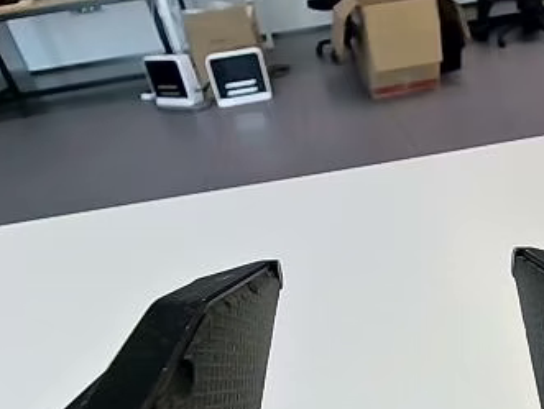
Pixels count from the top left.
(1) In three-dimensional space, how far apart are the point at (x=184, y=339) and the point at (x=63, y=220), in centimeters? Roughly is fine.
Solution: 48cm
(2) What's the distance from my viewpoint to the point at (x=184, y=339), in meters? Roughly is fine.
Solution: 0.07m
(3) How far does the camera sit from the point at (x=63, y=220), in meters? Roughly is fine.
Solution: 0.51m
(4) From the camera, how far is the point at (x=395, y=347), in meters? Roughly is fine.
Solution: 0.27m
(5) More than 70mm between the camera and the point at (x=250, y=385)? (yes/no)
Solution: Yes
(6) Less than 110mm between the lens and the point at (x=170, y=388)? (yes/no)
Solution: Yes
